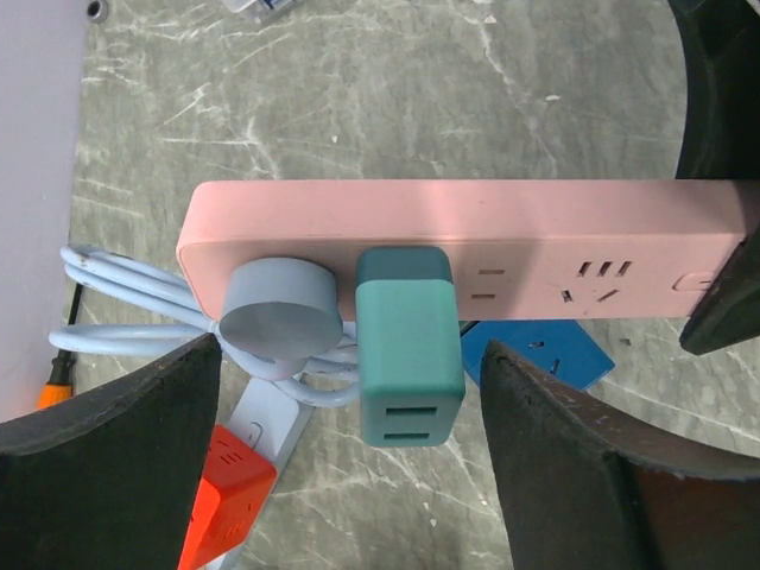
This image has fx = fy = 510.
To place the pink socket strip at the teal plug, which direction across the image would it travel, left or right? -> left
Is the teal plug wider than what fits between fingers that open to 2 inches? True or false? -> False
